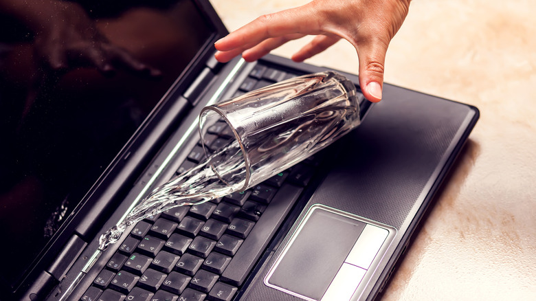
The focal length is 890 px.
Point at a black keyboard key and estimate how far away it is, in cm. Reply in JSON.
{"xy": [260, 232], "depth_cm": 69.5}
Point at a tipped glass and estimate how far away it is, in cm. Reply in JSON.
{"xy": [277, 126], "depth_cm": 70.1}
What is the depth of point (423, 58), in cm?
86.3
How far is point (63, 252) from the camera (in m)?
0.716
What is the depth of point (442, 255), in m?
0.693
